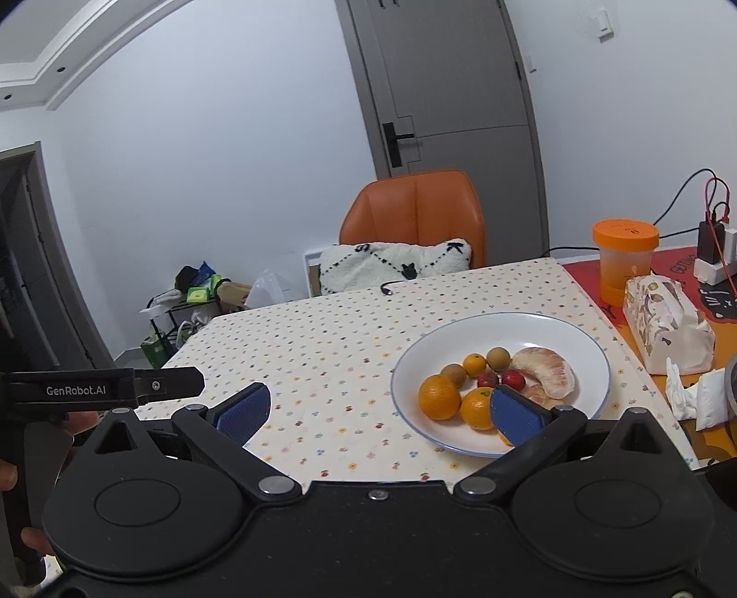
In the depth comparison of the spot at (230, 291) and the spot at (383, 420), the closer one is the spot at (383, 420).
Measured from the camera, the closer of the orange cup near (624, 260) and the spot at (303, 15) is the orange cup near (624, 260).
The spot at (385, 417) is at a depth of 33 cm.
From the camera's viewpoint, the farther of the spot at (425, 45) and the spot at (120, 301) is the spot at (120, 301).
